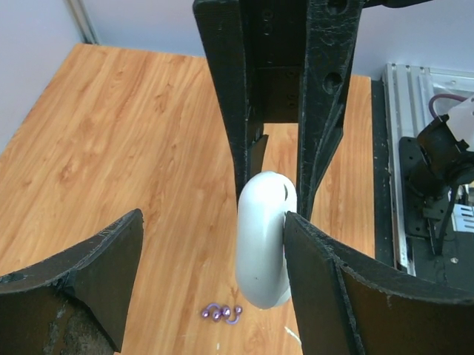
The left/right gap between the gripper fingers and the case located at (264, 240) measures 0.9 inches right.
